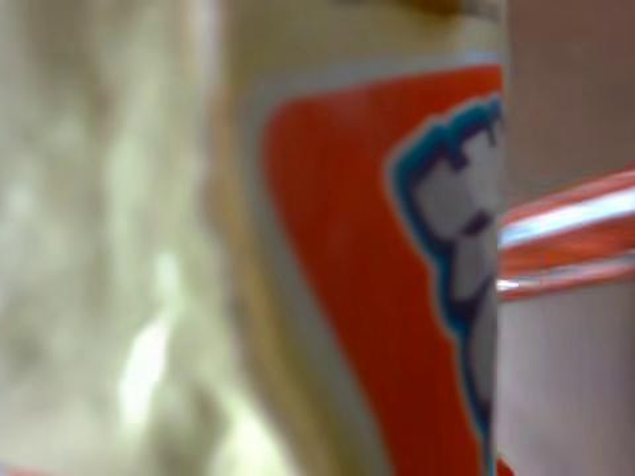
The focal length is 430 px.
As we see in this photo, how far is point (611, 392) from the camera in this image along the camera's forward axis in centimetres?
18.2

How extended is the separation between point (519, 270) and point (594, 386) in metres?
0.061

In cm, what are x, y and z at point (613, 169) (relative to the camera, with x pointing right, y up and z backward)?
(13.8, 3.2, -19.6)

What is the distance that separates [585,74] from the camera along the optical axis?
0.212m

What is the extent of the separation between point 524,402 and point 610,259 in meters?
0.078

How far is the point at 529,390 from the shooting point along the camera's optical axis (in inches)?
8.03

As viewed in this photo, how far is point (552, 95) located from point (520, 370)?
0.142m

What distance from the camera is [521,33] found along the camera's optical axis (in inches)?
9.40

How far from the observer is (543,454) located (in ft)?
0.637

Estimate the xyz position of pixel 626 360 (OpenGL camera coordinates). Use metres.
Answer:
(0.133, -0.053, -0.181)

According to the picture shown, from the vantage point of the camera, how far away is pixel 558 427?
192 mm

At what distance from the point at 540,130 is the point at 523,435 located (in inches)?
6.04

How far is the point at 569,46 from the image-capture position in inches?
8.64

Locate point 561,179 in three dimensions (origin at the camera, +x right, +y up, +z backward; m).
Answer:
(0.122, 0.029, -0.211)

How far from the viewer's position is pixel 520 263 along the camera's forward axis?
21.6 cm

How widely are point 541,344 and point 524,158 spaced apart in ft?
0.317

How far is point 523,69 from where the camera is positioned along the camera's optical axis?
0.234 m
